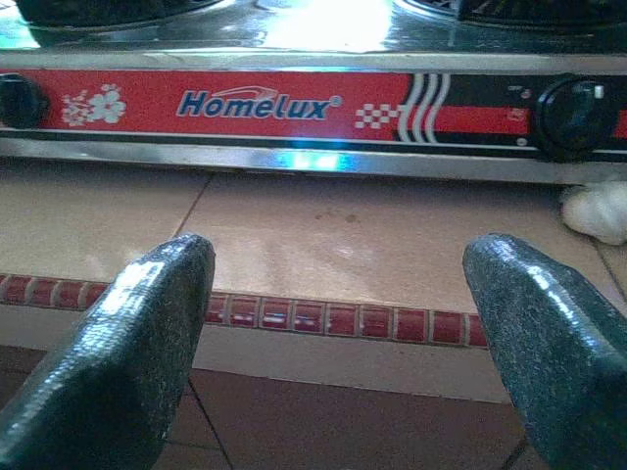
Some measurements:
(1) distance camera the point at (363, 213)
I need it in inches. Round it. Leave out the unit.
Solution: 11
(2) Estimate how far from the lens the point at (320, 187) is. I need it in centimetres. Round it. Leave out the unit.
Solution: 32
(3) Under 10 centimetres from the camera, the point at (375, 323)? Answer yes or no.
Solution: no
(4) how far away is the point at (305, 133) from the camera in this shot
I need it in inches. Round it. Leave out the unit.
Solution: 11
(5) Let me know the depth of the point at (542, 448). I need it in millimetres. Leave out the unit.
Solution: 70
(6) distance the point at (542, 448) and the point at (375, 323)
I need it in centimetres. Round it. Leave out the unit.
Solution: 15
